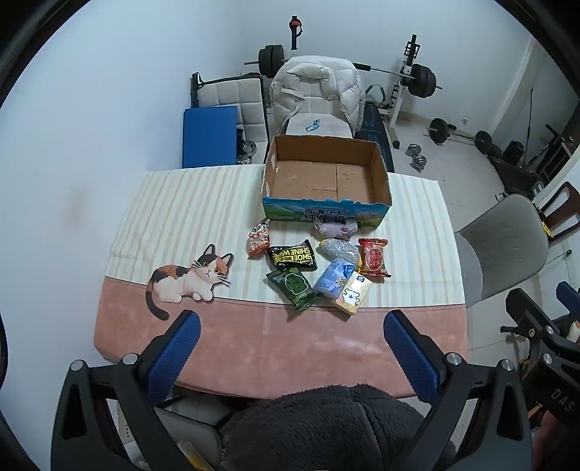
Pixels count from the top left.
From where the picture was taken, pixel (211, 352) is about 45.9 cm away.
Pixel (405, 127) is at a depth of 183.8 cm.
From pixel (151, 294) to pixel (138, 182) it is 45.6 cm.
The estimated depth of pixel (378, 201) from the camera is 58.8 cm.
Behind pixel (270, 173), at a greater camera distance, sits pixel (179, 183), by 9.0 cm.
Along the camera's viewing axis, pixel (138, 182) is 68.0 cm out.
